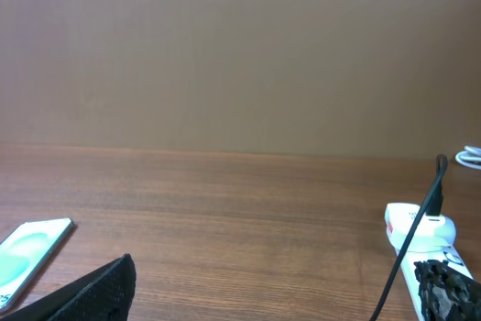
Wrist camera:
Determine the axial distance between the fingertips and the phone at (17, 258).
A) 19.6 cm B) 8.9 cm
A
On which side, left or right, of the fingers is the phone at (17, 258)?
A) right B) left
B
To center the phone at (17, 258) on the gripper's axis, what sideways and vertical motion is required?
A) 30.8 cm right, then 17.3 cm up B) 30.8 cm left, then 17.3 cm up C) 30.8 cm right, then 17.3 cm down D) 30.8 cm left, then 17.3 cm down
D
